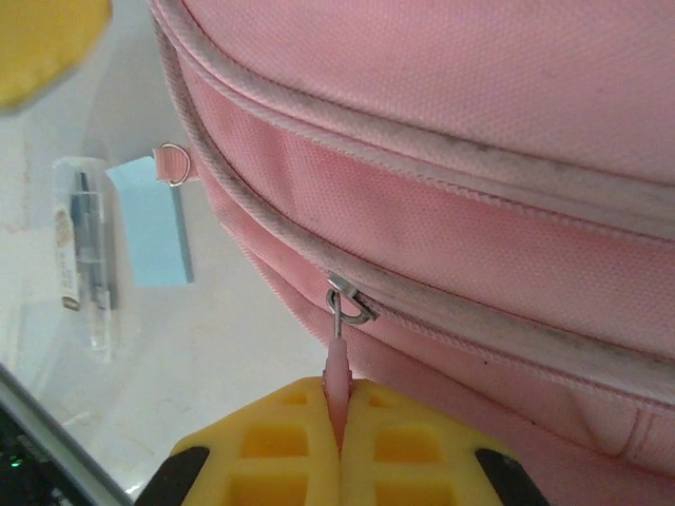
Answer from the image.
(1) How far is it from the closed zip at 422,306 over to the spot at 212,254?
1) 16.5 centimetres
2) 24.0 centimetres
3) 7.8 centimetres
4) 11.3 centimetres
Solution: 1
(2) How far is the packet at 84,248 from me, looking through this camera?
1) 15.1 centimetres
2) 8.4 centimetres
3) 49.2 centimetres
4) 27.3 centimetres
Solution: 4
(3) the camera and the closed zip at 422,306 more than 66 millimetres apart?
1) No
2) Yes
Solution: 2
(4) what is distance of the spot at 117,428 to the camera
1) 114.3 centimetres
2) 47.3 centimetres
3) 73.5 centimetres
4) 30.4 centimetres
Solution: 4
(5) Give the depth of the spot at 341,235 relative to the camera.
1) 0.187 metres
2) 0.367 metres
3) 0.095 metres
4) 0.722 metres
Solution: 3
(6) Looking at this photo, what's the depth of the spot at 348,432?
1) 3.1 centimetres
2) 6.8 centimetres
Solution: 2
